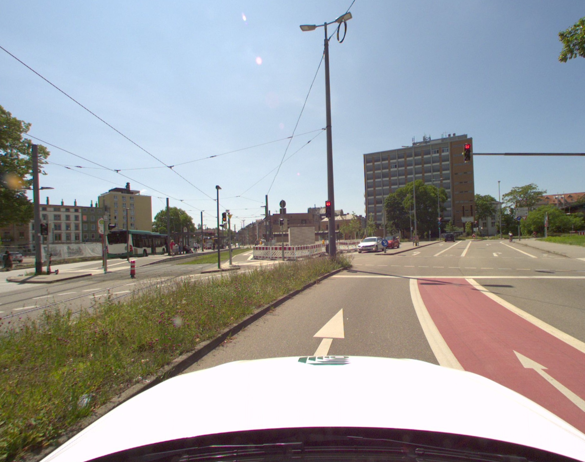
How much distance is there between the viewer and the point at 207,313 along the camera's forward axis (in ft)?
17.1

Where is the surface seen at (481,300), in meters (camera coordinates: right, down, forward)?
(4.52, 1.62, 6.97)

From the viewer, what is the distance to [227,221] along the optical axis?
70.1ft

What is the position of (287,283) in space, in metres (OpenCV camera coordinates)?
(-0.12, 1.46, 8.86)

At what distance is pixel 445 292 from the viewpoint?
26.7 ft

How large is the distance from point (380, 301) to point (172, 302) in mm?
4444

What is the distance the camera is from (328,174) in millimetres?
15253

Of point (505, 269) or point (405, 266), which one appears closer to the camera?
point (505, 269)

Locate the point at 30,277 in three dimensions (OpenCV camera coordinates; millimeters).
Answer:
(-13212, 2363, 17039)

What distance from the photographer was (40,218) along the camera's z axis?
18811 mm

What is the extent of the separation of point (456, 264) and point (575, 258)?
810 cm

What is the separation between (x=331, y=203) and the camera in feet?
49.5

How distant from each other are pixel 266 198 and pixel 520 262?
94.7ft

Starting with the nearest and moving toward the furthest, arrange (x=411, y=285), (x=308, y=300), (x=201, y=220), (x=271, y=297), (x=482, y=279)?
1. (x=271, y=297)
2. (x=308, y=300)
3. (x=411, y=285)
4. (x=482, y=279)
5. (x=201, y=220)

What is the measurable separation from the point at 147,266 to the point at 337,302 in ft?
69.1

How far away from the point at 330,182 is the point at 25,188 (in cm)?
1689

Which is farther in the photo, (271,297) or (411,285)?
(411,285)

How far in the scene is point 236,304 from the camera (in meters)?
5.96

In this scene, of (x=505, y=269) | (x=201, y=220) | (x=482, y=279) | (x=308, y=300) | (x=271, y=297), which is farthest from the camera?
(x=201, y=220)

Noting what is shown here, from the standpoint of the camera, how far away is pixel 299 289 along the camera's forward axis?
8.71 meters

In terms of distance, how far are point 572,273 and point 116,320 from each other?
47.5 feet

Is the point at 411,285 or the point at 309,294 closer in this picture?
the point at 309,294

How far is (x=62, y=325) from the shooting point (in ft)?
16.6
